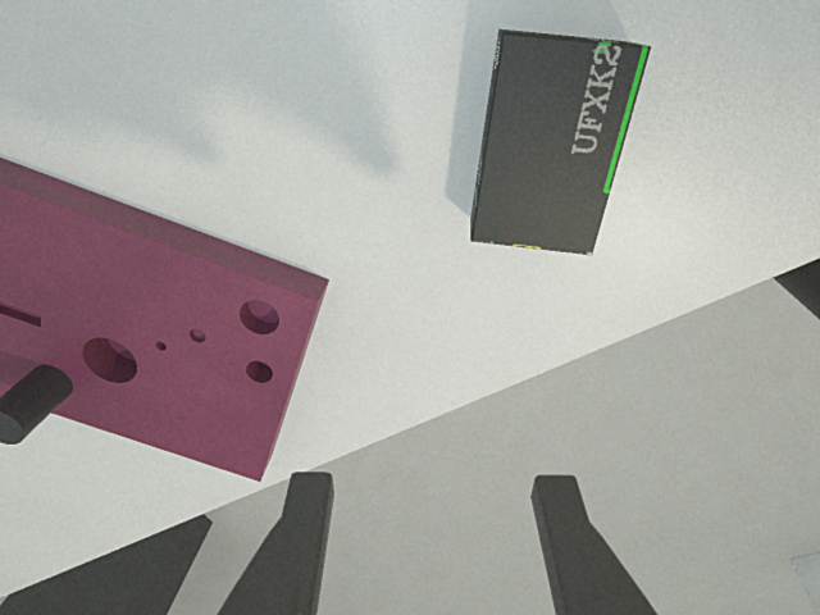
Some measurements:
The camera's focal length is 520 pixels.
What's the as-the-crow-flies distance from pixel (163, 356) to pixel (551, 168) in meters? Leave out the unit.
0.19
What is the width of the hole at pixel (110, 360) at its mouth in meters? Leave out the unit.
0.03
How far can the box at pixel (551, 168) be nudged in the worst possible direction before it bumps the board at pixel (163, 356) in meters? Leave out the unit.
0.07
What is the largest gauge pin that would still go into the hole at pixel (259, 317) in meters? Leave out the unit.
0.02
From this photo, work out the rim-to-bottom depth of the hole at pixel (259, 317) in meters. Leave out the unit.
0.01
